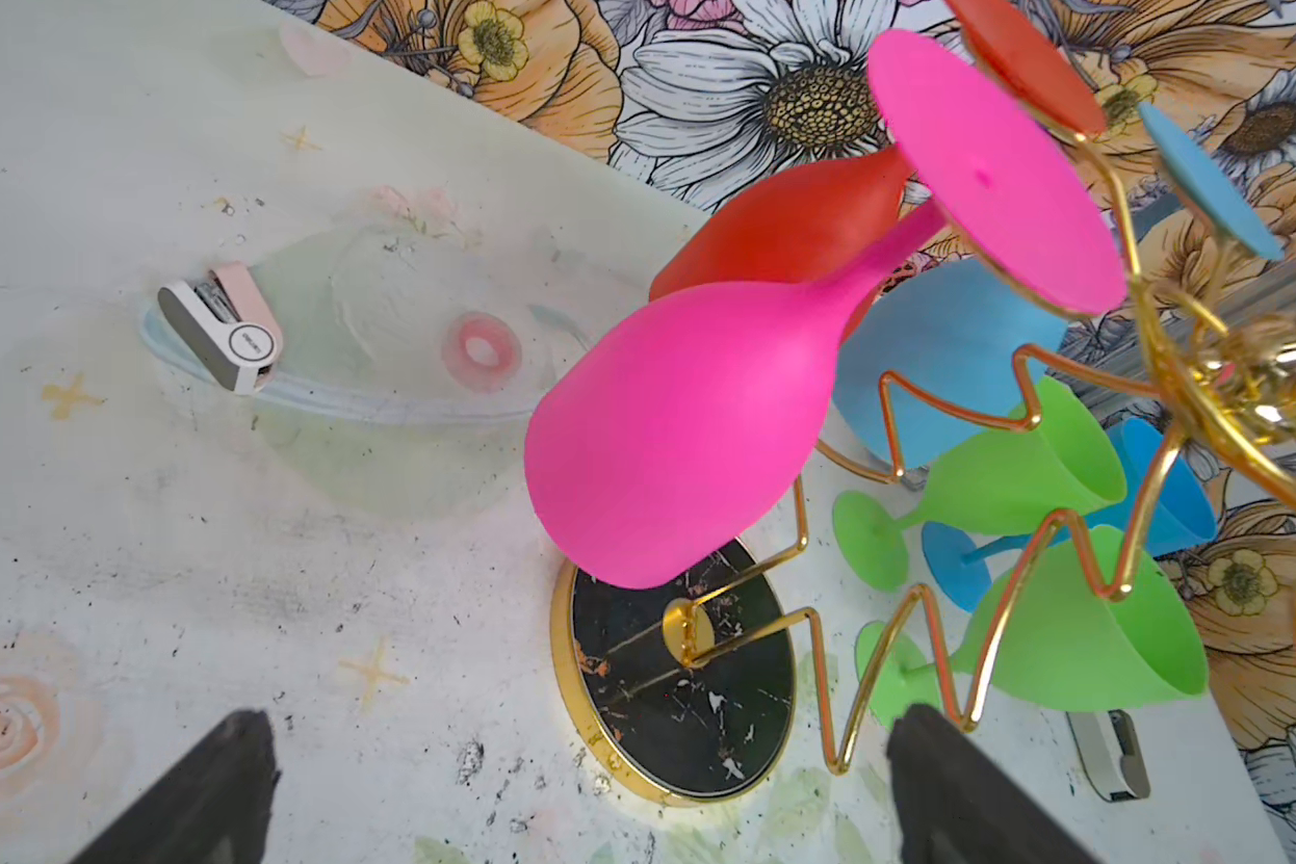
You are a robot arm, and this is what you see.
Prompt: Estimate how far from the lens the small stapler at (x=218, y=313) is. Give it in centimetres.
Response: approximately 35.9cm

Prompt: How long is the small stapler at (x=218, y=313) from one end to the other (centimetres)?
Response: approximately 6.1cm

